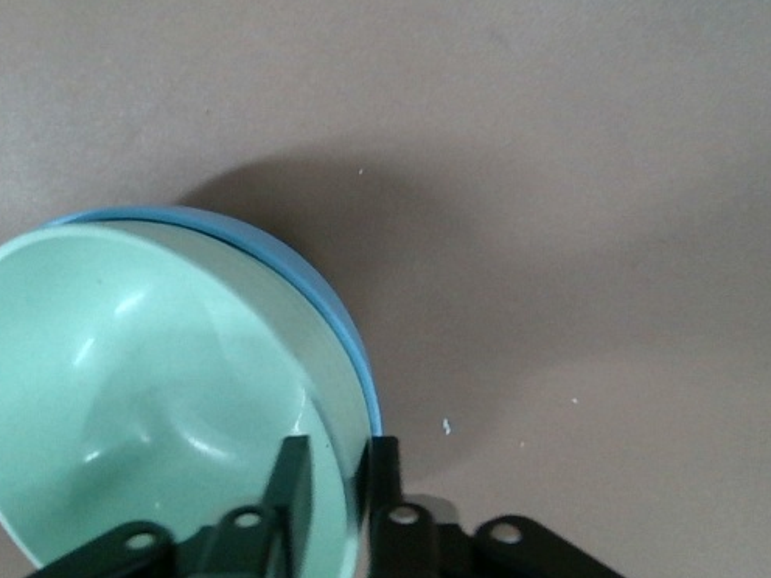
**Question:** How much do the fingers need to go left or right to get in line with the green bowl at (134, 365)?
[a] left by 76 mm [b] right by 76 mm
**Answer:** a

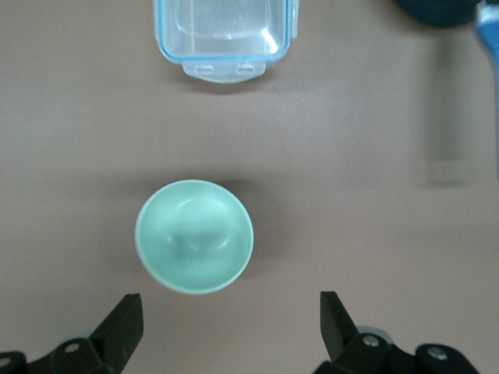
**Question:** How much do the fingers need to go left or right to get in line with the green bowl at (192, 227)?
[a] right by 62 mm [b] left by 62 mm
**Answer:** b

